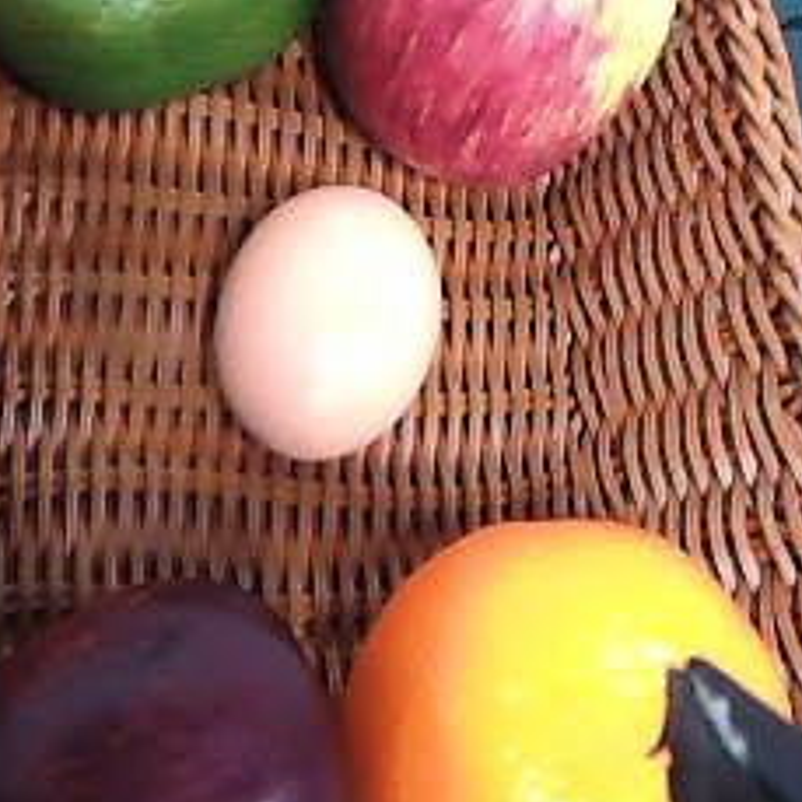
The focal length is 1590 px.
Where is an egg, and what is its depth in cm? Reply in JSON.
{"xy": [334, 306], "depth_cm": 30.5}
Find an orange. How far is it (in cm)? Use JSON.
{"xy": [513, 674], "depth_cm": 26.1}
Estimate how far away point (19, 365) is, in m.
0.319
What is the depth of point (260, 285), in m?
0.309
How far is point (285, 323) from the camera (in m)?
0.304
